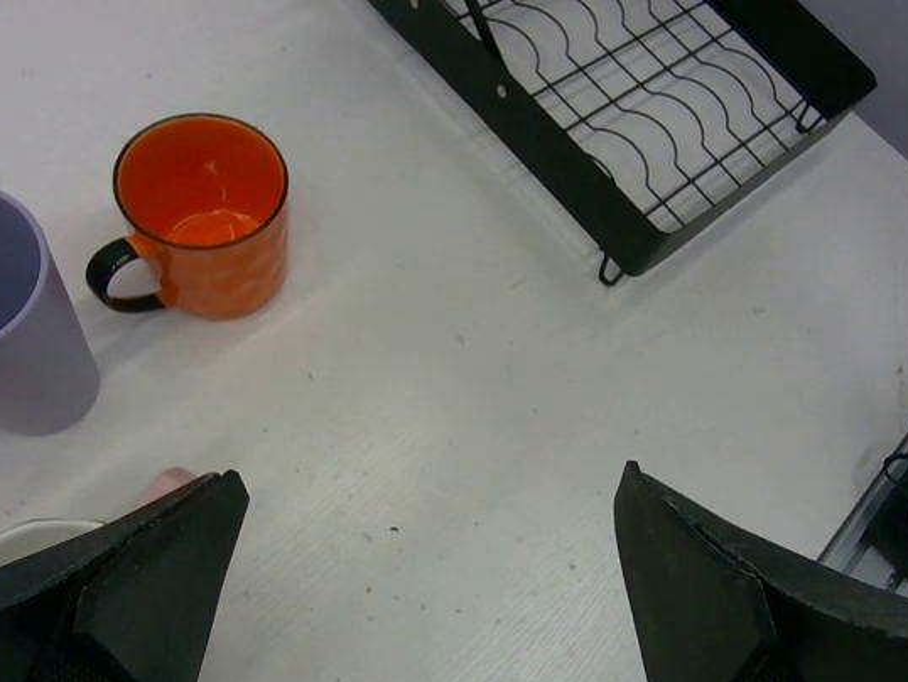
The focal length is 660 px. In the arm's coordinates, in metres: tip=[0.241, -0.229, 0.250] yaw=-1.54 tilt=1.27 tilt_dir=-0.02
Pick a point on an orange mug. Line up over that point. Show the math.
Orange mug: pixel (199, 178)
Where the gripper would land: (357, 628)
Error right in the image ≈ -0.111 m
Error up in the image ≈ 0.246 m
Image right, in the arm's axes = (cos(yaw), sin(yaw)) = (cos(-1.54), sin(-1.54)) = (0.031, -1.000)
Image up, in the arm's axes = (-sin(yaw), cos(yaw)) = (1.000, 0.031)
Move = error right * image right + error up * image up = -0.111 * (0.031, -1.000) + 0.246 * (1.000, 0.031) = (0.243, 0.119) m
New position = tip + move = (0.241, -0.229) + (0.243, 0.119) = (0.484, -0.110) m
Length of the move = sqrt(0.243^2 + 0.119^2) = 0.271 m
Lined up before moving (within 0.02 m)? 0.271 >= 0.02, so no
